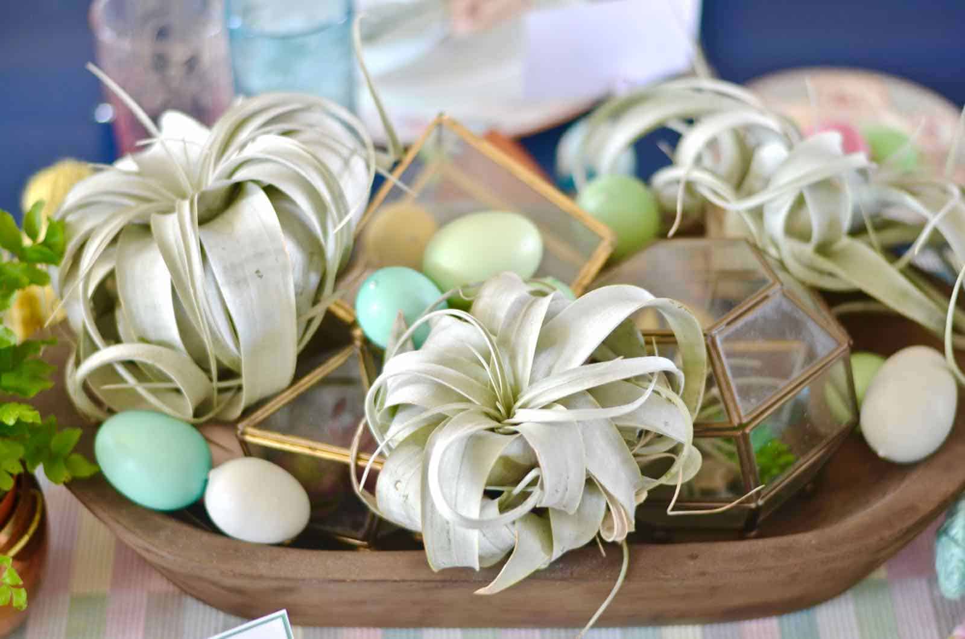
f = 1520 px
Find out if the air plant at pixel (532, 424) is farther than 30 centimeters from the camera yes
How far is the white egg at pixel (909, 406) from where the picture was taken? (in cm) 71.4 centimeters
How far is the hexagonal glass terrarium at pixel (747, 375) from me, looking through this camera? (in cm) 70.4 centimeters
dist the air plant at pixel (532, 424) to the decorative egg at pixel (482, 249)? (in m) 0.130 meters
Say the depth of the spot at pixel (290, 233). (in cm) 69.9 centimeters
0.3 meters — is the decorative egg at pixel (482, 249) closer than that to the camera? no
